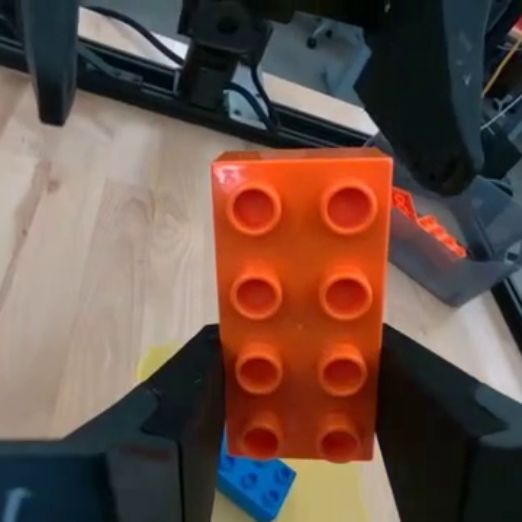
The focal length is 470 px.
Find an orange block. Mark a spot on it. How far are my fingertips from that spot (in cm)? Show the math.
Where the fingertips would meet: at (288, 343), depth ≈ 10.9 cm
Orange block: at (305, 302), depth ≈ 8.8 cm
Forward = object depth - fingertip depth = 8.8 - 10.9 = -2.1 cm
Right of the fingertips ≈ 0.1 cm
Down from the fingertips ≈ -1.1 cm
Straight-line distance = √(forward² + right² + down²) = √((-2.1)² + 0.1² + (-1.1)²) = 2.4 cm
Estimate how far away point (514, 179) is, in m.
2.943
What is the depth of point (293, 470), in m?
0.286
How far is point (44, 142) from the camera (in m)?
0.416
